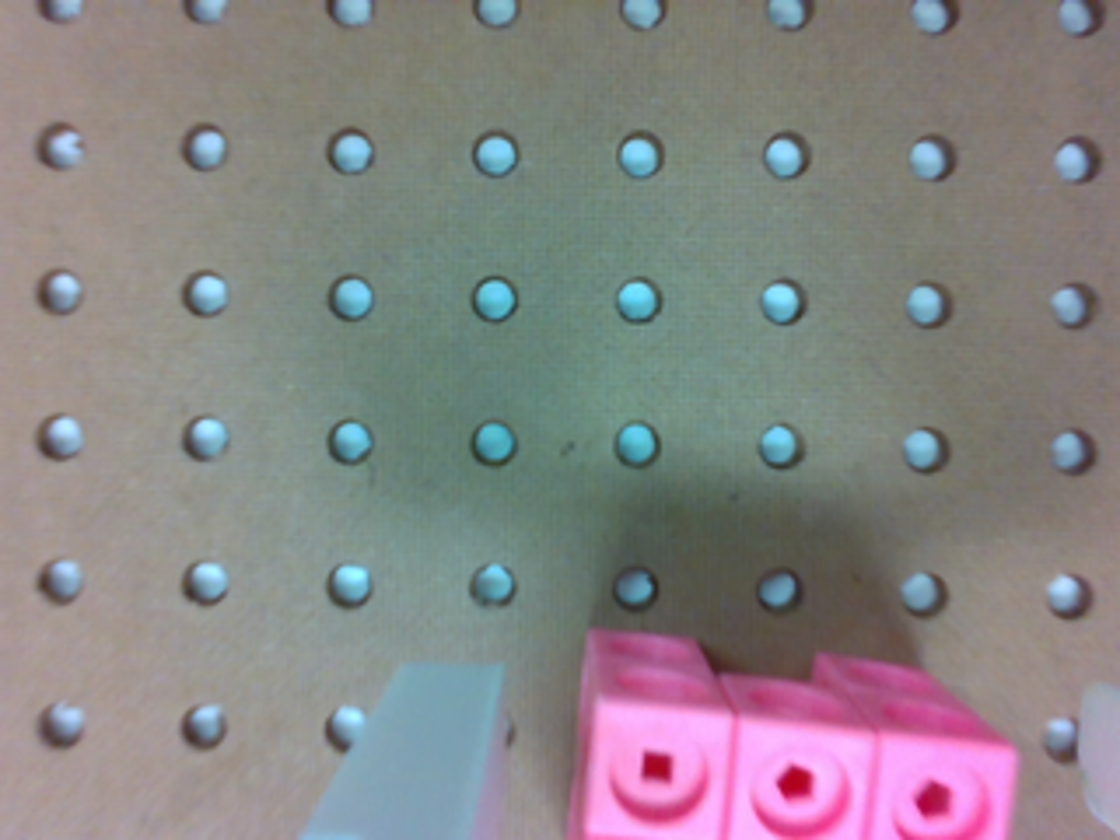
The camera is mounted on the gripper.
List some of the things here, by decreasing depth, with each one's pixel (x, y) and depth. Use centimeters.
pink plastic block: [943, 771], 15.1 cm
pink plastic block: [803, 750], 15.0 cm
pink plastic block: [656, 722], 15.0 cm

